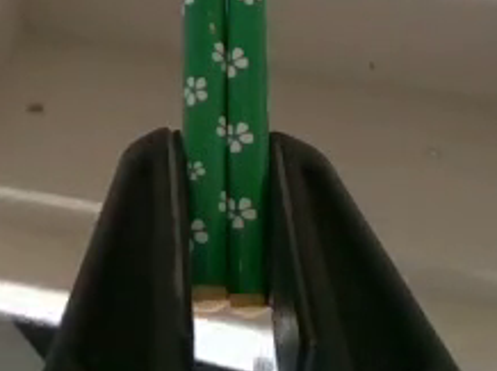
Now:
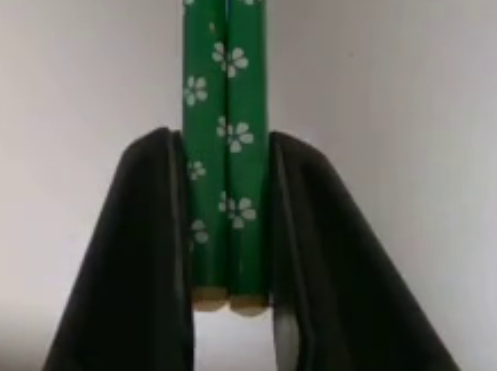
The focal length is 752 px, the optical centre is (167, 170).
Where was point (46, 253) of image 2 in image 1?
out of view
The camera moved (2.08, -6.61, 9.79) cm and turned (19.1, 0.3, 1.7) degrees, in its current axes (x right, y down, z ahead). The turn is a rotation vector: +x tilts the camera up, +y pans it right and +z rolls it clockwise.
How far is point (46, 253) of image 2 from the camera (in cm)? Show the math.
In image 1: out of view, so can't triangulate
Estimated depth ~ 27.8 cm
